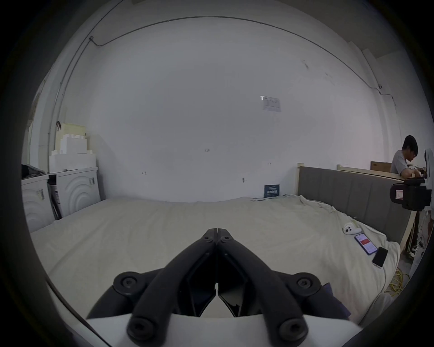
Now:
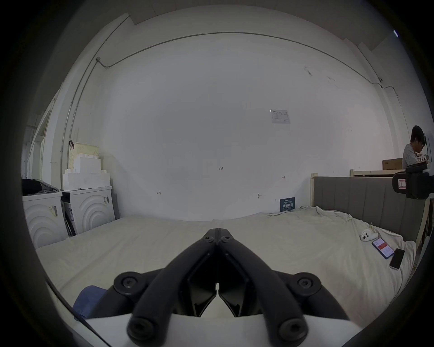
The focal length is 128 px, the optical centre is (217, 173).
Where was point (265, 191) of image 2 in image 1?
[250, 176]
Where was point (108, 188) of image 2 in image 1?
[94, 169]
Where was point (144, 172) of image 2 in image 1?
[130, 151]
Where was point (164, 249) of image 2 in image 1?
[147, 229]
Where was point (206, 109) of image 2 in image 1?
[197, 90]
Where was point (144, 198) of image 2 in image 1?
[129, 178]
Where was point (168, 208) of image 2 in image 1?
[153, 188]
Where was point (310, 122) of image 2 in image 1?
[301, 113]
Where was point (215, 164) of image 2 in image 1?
[201, 146]
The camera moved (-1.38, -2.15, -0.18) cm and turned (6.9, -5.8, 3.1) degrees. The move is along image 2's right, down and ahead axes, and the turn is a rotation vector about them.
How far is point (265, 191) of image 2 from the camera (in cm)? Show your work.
In image 1: (250, 176)
Lens distortion: small
With the camera's turn undone = (250, 176) rotated by (-6.9, 5.8, -3.1) degrees = (265, 190)
Parallax in y = 190 - 191 = -1 px, too small to triangulate
Depth by eye ≈ 116.2 cm
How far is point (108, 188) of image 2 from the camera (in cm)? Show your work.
In image 1: (94, 169)
Lens distortion: too large to triangulate
Depth by eye ≈ 107.4 cm
